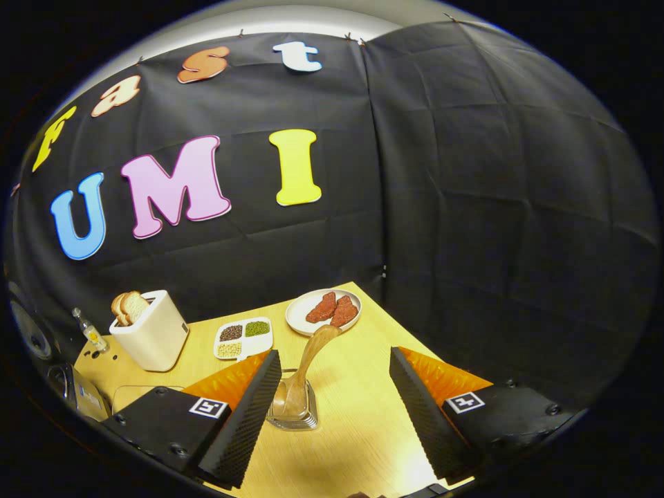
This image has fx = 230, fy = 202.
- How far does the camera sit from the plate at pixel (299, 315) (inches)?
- 22.1 inches
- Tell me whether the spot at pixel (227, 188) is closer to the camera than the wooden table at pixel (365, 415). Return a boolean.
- false
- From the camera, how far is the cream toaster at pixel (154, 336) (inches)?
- 13.6 inches
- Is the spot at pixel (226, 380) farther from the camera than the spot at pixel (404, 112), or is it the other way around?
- the spot at pixel (404, 112)
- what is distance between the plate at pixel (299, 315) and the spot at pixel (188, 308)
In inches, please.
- 16.7 inches
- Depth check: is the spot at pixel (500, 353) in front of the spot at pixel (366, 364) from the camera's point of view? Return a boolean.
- false
